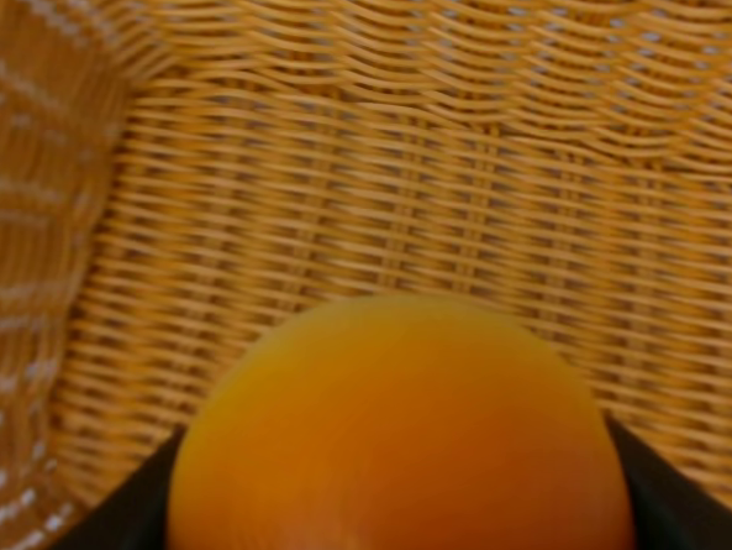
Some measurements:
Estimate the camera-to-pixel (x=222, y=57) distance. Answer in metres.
0.230 meters

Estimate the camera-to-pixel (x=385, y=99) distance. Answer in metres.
0.236 meters

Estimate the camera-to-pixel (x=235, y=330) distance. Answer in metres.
0.228 meters

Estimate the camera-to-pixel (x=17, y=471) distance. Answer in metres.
0.216 meters

